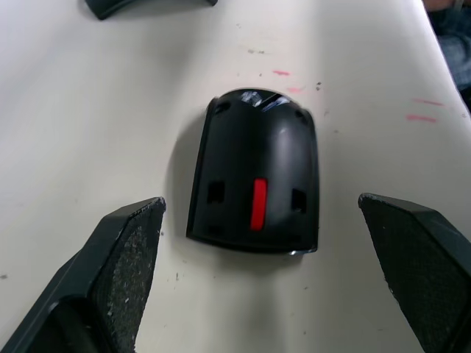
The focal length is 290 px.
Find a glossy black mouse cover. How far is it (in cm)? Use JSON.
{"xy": [254, 202], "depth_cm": 11.6}
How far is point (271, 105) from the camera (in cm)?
14.8
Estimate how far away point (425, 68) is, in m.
0.22
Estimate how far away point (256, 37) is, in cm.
22.7
